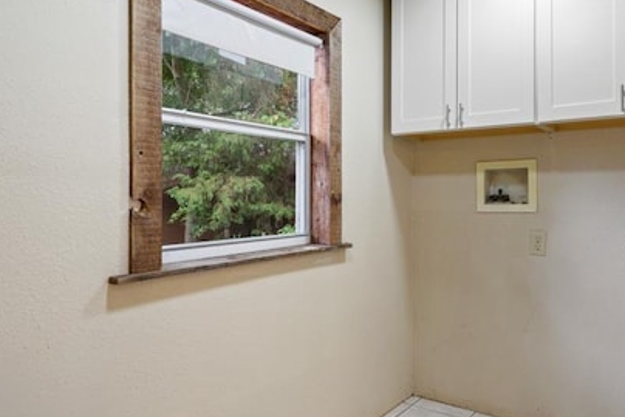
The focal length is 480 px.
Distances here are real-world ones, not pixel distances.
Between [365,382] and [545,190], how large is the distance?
1269 mm

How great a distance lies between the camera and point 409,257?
2658 mm

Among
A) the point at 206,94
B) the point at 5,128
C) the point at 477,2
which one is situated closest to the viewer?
the point at 5,128

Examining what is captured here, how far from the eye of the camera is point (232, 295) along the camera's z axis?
1.71 metres

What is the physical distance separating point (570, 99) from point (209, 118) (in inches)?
55.7

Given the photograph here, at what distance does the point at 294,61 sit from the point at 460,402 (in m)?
1.93

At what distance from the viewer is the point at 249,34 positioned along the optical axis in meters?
1.78

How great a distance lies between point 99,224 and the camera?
1341 mm

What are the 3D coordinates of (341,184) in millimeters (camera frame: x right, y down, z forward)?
(135, -110, 2164)

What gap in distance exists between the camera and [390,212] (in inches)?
98.6

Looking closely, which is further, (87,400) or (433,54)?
(433,54)

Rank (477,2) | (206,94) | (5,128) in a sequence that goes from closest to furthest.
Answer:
(5,128) < (206,94) < (477,2)

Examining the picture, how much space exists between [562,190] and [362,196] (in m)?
0.94

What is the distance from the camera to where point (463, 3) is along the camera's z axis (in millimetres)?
2129

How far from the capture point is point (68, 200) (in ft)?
4.20

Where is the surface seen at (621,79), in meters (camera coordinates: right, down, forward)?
(1.18, -0.50, 1.74)

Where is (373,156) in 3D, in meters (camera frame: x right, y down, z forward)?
(0.31, -0.26, 2.38)

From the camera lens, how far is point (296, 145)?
2119mm

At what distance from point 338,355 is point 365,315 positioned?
27cm

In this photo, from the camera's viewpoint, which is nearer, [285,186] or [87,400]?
[87,400]

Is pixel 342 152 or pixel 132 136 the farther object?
pixel 342 152

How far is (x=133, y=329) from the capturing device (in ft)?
4.68

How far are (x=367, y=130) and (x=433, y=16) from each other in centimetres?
63
